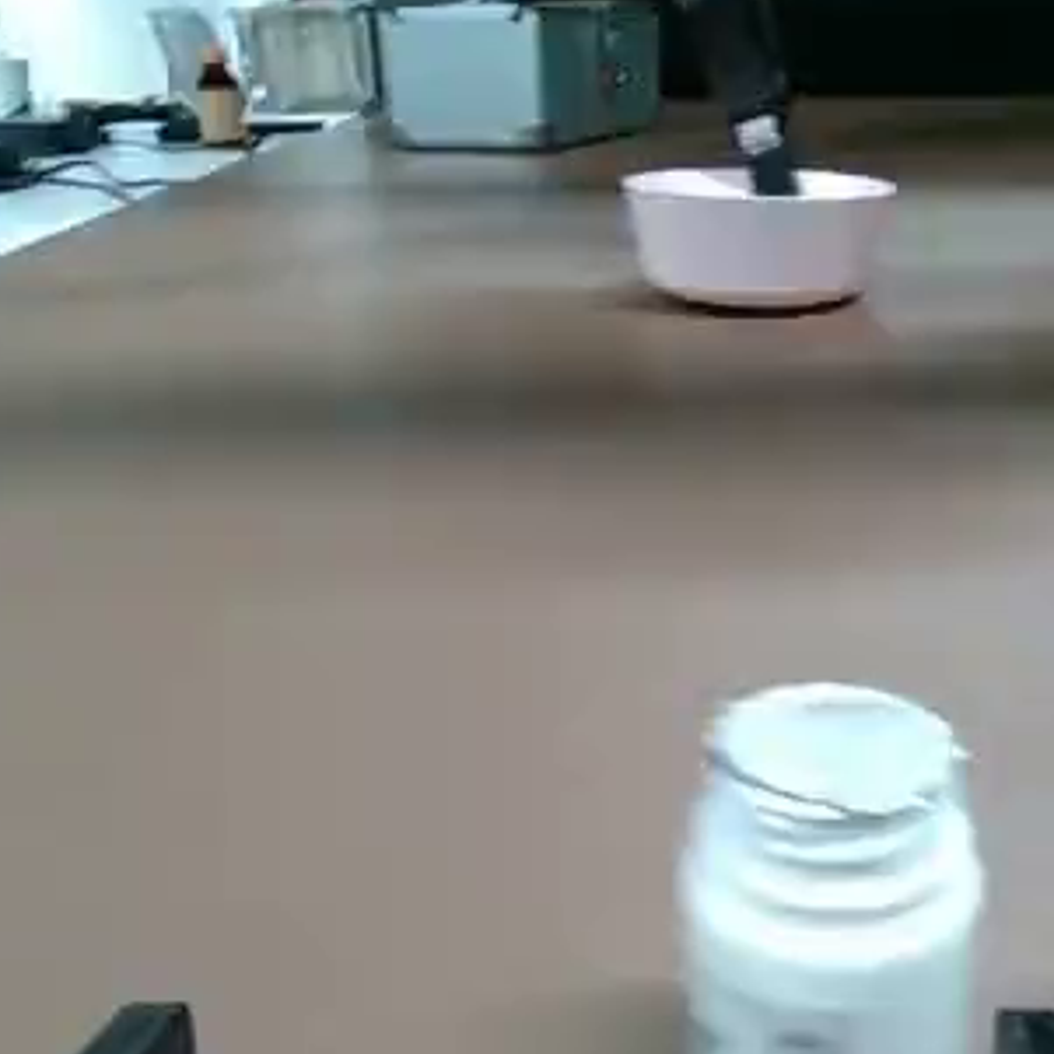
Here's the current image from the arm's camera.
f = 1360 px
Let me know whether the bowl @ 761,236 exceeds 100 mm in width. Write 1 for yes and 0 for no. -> 0
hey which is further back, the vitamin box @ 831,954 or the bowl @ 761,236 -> bowl
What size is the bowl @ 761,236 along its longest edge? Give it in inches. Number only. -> 4.0
